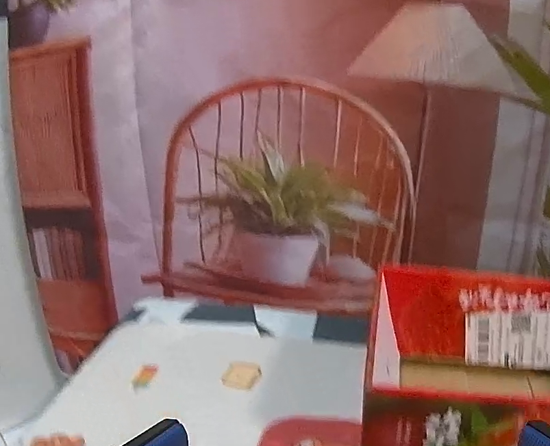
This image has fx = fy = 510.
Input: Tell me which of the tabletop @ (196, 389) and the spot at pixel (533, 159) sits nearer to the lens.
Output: tabletop @ (196, 389)
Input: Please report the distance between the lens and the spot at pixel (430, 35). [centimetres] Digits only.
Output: 72.5
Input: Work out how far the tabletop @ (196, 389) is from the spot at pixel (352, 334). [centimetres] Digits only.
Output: 22.8
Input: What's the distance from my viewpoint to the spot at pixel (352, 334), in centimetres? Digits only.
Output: 66.7
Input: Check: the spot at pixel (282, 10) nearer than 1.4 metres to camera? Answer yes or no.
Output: yes
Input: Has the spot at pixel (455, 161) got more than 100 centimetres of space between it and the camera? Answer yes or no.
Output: no
